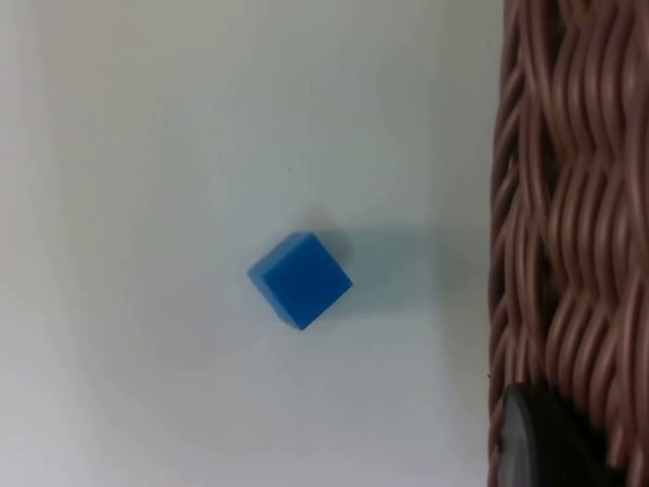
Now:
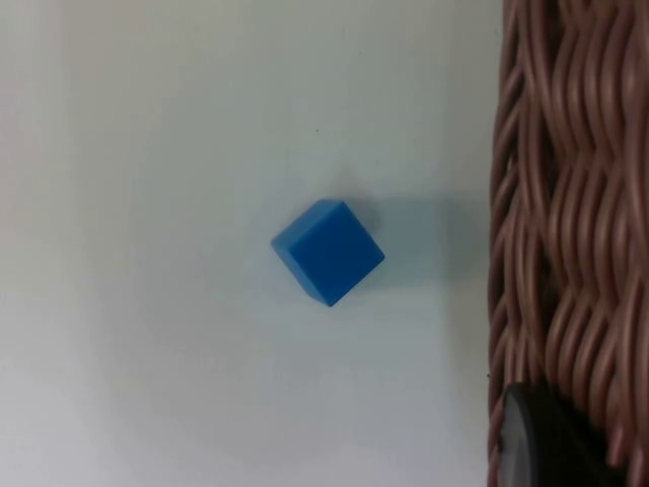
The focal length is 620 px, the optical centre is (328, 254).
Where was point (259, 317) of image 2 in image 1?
[236, 342]
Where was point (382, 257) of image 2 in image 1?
[350, 284]
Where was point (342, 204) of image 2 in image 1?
[311, 236]
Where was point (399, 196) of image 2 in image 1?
[366, 228]
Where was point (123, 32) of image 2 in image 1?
[109, 85]
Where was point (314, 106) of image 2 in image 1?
[286, 147]
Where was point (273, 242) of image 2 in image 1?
[249, 272]
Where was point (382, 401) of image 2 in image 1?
[355, 421]
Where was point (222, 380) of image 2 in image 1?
[202, 403]
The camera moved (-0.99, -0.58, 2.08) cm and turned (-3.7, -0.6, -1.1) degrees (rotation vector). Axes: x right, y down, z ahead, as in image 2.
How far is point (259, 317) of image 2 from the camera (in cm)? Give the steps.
In image 1: (236, 342)
Lens distortion: small
With the camera's turn undone = (236, 342) rotated by (3.7, 0.6, 1.1) degrees = (242, 300)
Shift in x = 242 - 259 = -17 px
Pixels from centre = 242 - 328 = -86 px
Depth = (focal length · move right - pixels from centre · move ahead) / shift = (620 · (-0.99) - (-86) · 2.08) / (-17) = (-613.8 - (-178.88)) / (-17) = -434.92 / (-17) = 25.6 cm
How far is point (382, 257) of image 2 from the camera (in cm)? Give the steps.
In image 1: (350, 284)
Lens distortion: small
With the camera's turn undone = (350, 284) rotated by (3.7, 0.6, 1.1) degrees = (356, 244)
Shift in x = 356 - 382 = -26 px
Pixels from centre = 356 - 328 = 28 px
Depth = (focal length · move right - pixels from centre · move ahead) / shift = (620 · (-0.99) - 28 · 2.08) / (-26) = (-613.8 - 58.24) / (-26) = -672.04 / (-26) = 25.8 cm
